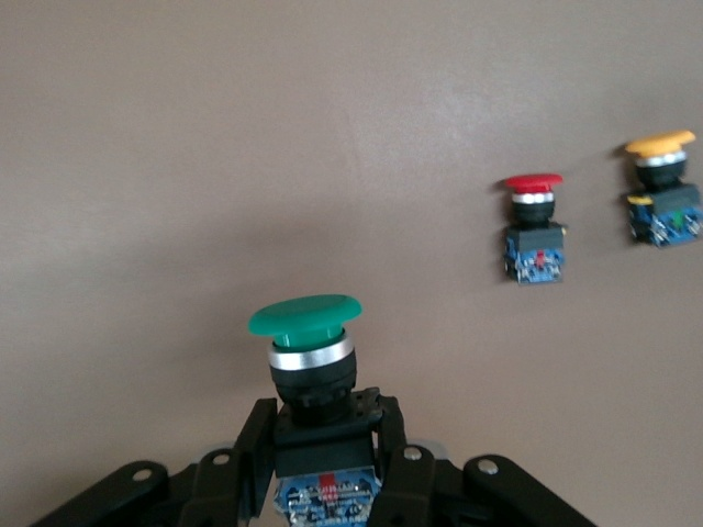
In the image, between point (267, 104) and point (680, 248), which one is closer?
point (267, 104)

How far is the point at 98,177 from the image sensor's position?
31.5cm

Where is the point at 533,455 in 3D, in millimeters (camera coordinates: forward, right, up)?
(366, 155, -165)

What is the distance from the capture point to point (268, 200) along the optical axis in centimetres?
31.9

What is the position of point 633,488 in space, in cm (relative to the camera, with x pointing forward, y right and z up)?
(37.3, 24.8, -19.8)

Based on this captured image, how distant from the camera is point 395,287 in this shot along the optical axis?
0.334 m

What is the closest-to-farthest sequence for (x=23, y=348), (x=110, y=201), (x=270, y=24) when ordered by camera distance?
1. (x=270, y=24)
2. (x=110, y=201)
3. (x=23, y=348)

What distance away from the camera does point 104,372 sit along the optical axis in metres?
0.346

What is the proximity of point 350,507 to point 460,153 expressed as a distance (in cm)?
25.0

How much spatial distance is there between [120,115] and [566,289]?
36.2cm

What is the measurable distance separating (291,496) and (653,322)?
0.332m

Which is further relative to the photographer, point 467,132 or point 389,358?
point 389,358

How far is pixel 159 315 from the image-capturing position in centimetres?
33.7

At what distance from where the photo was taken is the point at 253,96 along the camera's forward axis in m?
0.304

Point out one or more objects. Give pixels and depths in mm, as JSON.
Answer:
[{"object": "yellow-capped button", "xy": [662, 187], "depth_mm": 297}, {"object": "red-capped button", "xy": [536, 224], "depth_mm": 300}, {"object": "green-capped button", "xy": [312, 356], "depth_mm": 140}]

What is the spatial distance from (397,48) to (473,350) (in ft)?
0.778

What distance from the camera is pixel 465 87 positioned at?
304 millimetres

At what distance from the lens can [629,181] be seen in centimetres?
31.8
